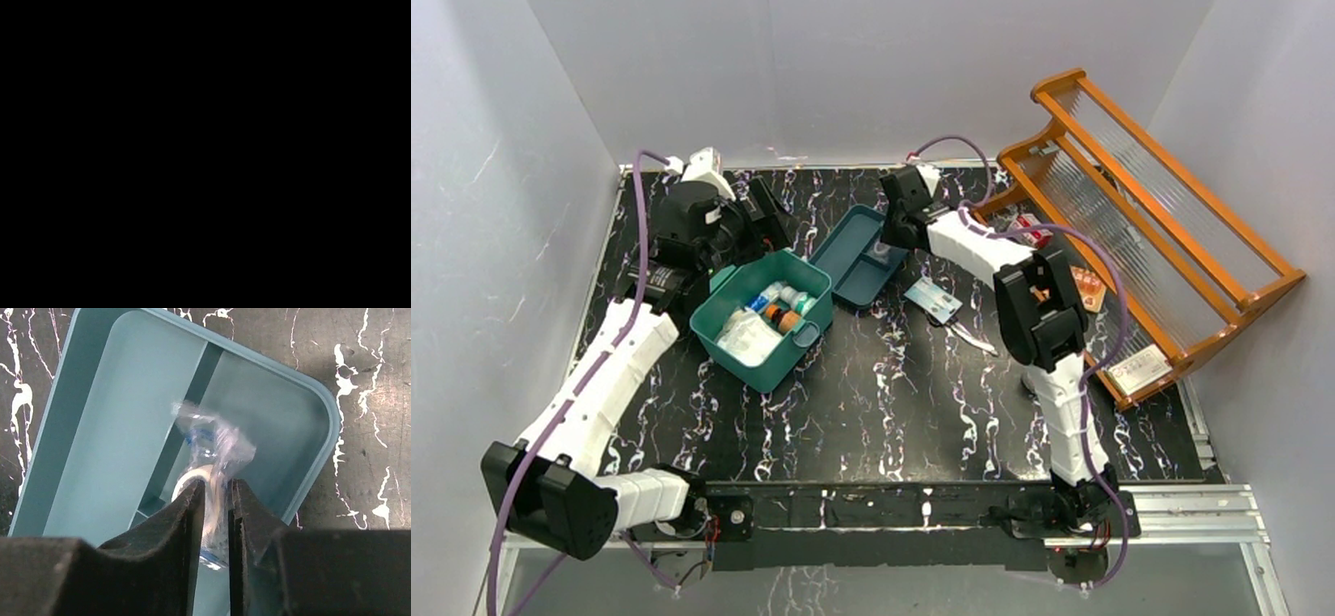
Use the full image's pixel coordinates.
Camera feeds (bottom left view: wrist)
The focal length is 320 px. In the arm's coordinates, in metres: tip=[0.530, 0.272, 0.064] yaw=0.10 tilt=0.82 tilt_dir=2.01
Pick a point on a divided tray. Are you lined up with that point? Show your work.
Divided tray: pixel (95, 438)
Where the gripper would land if it went straight down: (224, 479)
Error right in the image ≈ -0.101 m
Error up in the image ≈ 0.015 m
Image right, in the arm's axes = (cos(yaw), sin(yaw)) = (cos(0.10), sin(0.10)) = (0.995, 0.100)
Image up, in the arm's axes = (-sin(yaw), cos(yaw)) = (-0.100, 0.995)
Move = error right × image right + error up × image up = -0.101 × (0.995, 0.100) + 0.015 × (-0.100, 0.995) = (-0.102, 0.005) m
New position = tip + move = (0.530, 0.272) + (-0.102, 0.005) = (0.428, 0.277) m
Length of the move = √((-0.102)² + 0.005²) = 0.102 m
Lined up (within 0.02 m)? 0.102 ≥ 0.02, so no
